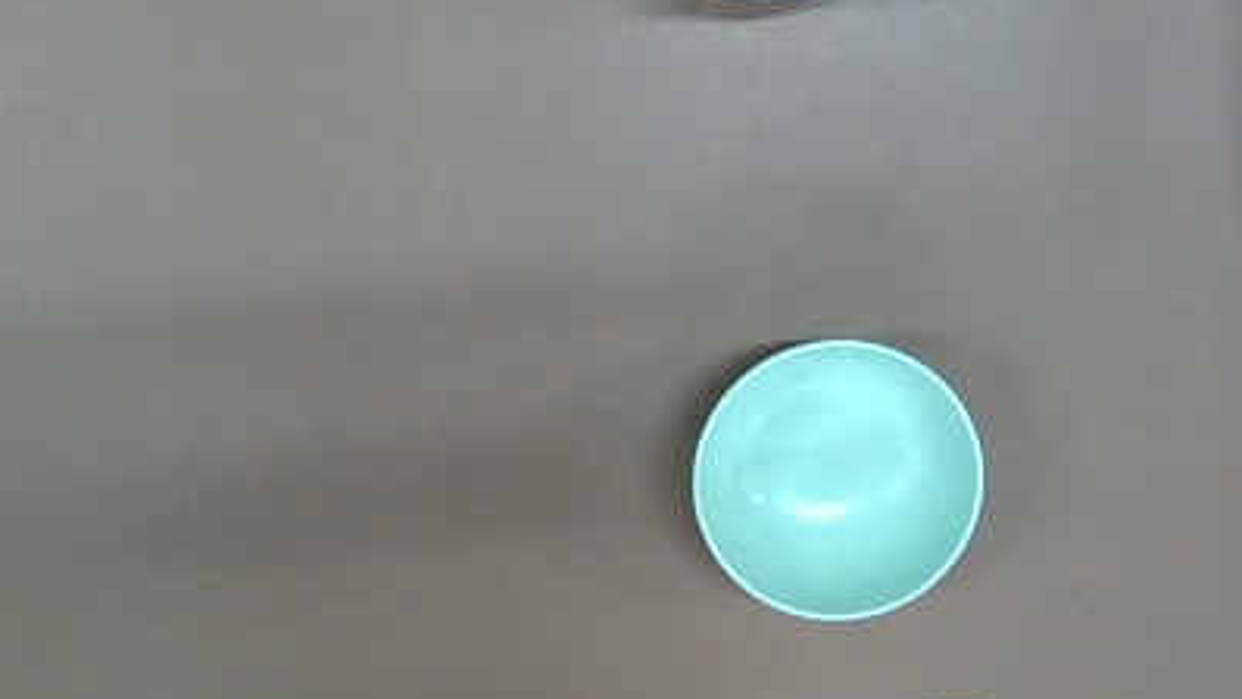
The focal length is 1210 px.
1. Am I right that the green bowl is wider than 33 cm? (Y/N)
N
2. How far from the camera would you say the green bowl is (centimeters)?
61.4
